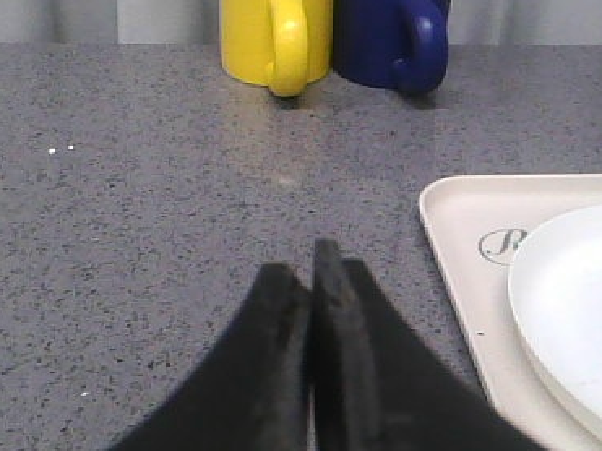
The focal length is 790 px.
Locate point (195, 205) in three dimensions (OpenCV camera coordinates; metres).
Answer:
(-0.060, -0.012, 0.455)

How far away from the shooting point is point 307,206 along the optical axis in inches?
18.00

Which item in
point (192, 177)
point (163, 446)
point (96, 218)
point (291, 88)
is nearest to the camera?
point (163, 446)

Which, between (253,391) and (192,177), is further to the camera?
(192,177)

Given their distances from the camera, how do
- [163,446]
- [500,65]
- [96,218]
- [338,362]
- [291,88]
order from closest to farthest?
[163,446] < [338,362] < [96,218] < [291,88] < [500,65]

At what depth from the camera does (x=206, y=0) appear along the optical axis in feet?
2.168

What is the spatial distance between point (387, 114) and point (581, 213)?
17.7cm

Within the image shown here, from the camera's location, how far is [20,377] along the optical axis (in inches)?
13.54

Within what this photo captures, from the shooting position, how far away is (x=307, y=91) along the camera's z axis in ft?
1.931

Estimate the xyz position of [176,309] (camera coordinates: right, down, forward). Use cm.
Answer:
(-5.9, 3.9, 38.2)

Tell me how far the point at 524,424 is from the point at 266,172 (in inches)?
8.78

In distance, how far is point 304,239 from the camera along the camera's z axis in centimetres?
43.0

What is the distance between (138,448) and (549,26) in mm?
675

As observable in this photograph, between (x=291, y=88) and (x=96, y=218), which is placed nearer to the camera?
(x=96, y=218)

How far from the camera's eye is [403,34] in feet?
1.850

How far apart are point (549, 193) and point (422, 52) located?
13.8 cm

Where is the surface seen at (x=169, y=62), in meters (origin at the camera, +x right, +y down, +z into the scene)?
(-0.106, -0.130, 0.628)

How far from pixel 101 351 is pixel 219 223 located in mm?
109

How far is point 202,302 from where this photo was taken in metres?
0.385

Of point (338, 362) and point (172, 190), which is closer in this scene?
point (338, 362)

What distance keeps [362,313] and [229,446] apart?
3.3 centimetres

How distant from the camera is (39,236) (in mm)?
426

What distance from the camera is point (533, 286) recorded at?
389 millimetres
